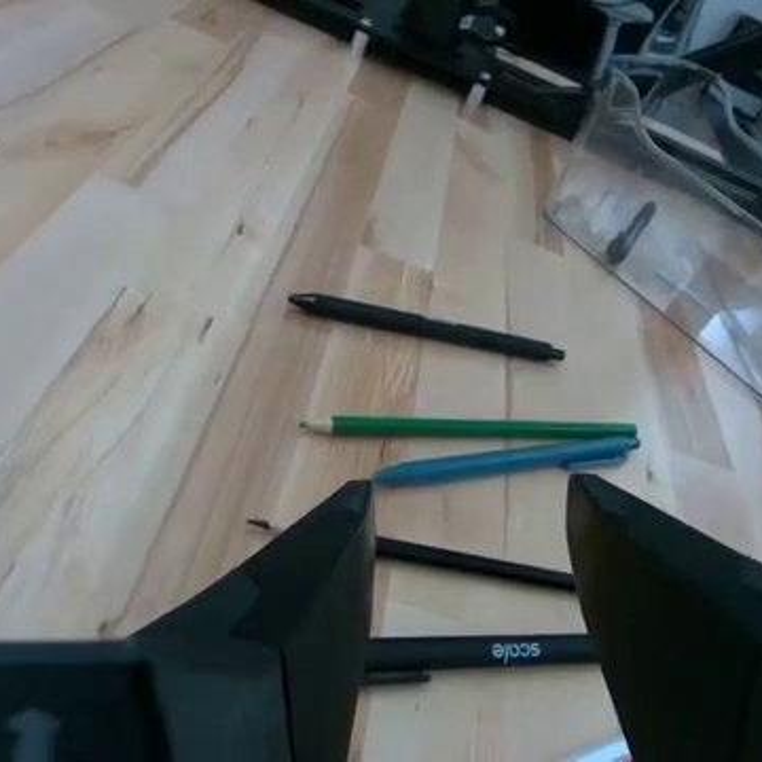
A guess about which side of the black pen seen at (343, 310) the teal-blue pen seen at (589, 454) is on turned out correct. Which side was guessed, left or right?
right
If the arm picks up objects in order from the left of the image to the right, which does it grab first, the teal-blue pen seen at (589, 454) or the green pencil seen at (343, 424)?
the green pencil
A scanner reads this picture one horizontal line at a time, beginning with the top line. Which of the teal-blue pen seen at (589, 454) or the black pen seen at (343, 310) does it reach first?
the black pen
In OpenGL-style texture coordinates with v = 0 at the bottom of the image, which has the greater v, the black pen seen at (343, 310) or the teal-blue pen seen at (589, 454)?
the black pen
